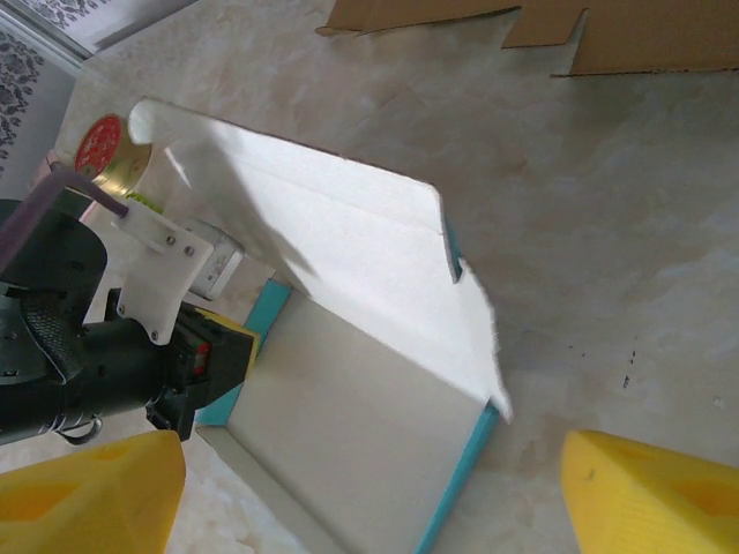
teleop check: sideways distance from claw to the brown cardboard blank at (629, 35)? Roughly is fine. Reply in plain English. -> To line the gripper up with the brown cardboard blank at (629, 35), it needs to move 17cm right.
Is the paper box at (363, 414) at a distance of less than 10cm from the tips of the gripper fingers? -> No.
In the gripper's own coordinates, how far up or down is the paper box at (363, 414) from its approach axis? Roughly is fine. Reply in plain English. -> The up/down move of the end effector in its own frame that lines it up with the paper box at (363, 414) is 15cm down.
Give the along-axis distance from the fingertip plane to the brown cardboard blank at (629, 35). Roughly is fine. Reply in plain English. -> Projected onto the approach axis, the distance from the fingertips to the brown cardboard blank at (629, 35) comes to 27cm.
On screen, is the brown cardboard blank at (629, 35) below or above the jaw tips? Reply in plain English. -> In the 2D image, the brown cardboard blank at (629, 35) is above the jaw tips.
